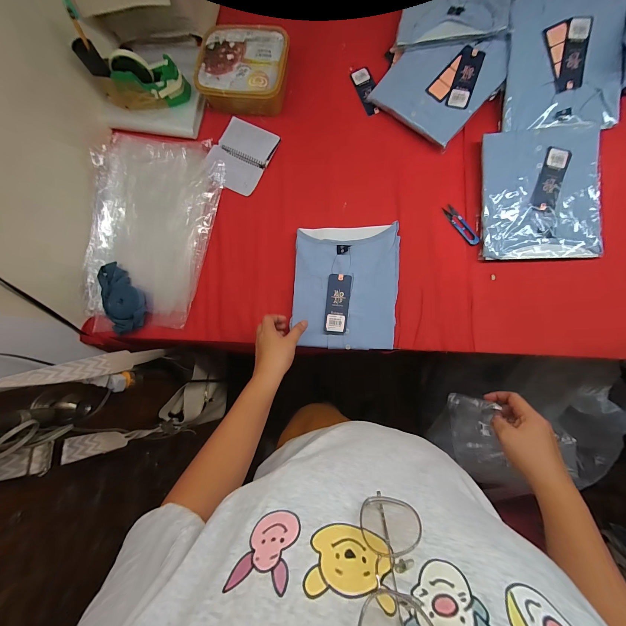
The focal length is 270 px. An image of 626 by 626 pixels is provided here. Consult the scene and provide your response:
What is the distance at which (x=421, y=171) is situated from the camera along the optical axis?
582mm

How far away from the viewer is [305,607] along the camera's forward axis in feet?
0.532

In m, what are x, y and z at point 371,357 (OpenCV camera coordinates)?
(0.293, 0.221, 1.336)

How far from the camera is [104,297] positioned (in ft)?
2.106

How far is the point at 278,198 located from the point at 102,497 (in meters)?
0.753

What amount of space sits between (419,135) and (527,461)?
63.3cm

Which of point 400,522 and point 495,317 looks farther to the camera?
point 495,317

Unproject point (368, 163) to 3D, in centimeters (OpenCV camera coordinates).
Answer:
(12.4, -33.5, 60.3)

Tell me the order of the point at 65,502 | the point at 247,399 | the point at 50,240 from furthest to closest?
the point at 50,240 > the point at 65,502 > the point at 247,399

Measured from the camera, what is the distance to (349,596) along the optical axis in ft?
0.545

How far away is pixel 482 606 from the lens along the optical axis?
0.549 feet

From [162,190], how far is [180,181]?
53 millimetres

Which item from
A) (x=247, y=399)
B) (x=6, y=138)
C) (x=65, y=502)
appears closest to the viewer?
(x=247, y=399)

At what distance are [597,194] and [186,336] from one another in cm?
89.9

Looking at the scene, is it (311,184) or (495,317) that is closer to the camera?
(495,317)

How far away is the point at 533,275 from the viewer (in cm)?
54.3

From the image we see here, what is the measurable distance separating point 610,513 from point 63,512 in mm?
1876

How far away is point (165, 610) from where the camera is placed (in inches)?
6.69

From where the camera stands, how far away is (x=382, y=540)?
203 millimetres

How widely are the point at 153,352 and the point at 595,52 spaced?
44.22 inches

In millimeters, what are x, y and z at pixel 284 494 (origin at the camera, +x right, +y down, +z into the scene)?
(-25, 157, 232)

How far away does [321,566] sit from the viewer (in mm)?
180

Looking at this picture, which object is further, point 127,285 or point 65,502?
point 127,285
